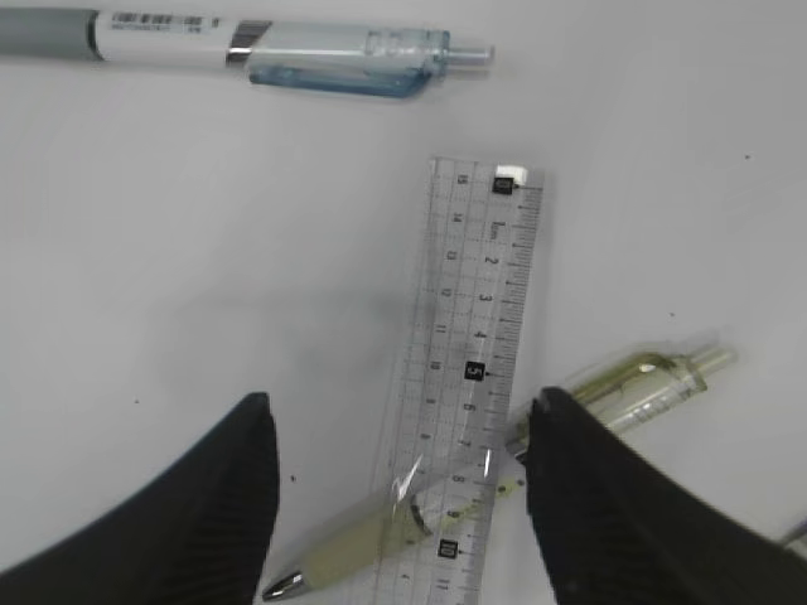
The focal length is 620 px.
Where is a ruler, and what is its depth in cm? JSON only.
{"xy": [458, 362], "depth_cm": 17.1}
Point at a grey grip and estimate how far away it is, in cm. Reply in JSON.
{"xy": [32, 32], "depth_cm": 15.2}
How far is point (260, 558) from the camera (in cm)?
10.6
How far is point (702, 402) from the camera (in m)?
0.173
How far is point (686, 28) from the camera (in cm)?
15.4
